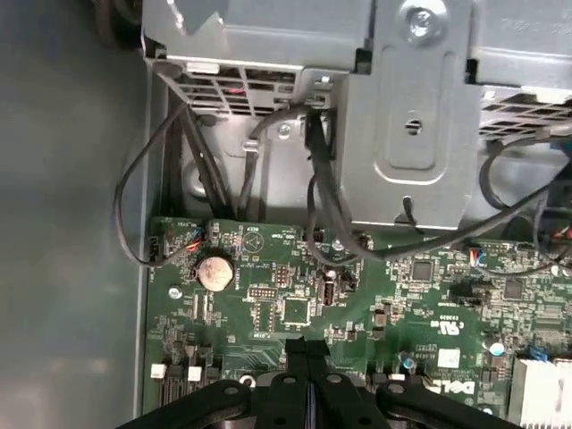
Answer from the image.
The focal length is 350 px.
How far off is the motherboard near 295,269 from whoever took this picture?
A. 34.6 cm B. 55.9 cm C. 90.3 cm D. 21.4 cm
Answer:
D. 21.4 cm
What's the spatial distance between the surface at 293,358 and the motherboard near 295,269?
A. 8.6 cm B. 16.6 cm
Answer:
A. 8.6 cm
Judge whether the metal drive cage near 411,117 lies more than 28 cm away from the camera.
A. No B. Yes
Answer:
A. No
